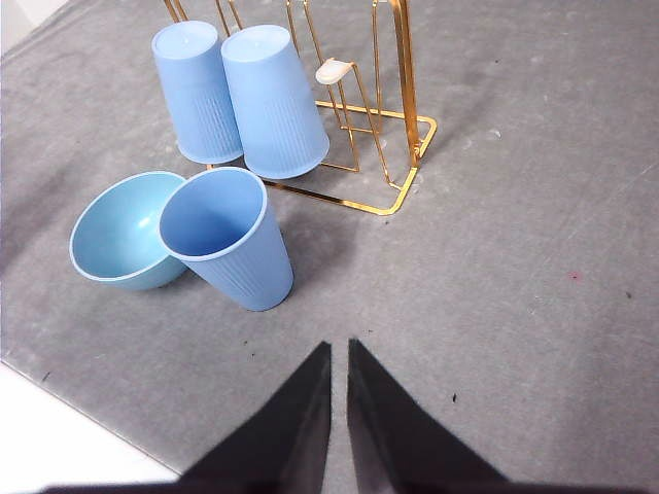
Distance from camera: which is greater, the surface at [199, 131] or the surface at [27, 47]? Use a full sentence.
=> As for the surface at [199, 131] and the surface at [27, 47], the farther away is the surface at [27, 47].
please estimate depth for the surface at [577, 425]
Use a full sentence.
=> The distance from the camera to the surface at [577, 425] is 11.9 inches.
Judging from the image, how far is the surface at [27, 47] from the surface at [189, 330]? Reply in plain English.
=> Straight-line distance, the surface at [27, 47] to the surface at [189, 330]: 27.6 inches.
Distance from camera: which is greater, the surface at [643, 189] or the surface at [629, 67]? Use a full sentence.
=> Of the surface at [643, 189] and the surface at [629, 67], the one sitting further away is the surface at [629, 67].
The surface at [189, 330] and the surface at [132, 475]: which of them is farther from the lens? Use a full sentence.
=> Of the surface at [189, 330] and the surface at [132, 475], the one farther from the camera is the surface at [189, 330].
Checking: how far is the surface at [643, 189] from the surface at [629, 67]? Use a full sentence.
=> The 3D distance between the surface at [643, 189] and the surface at [629, 67] comes to 6.2 inches.
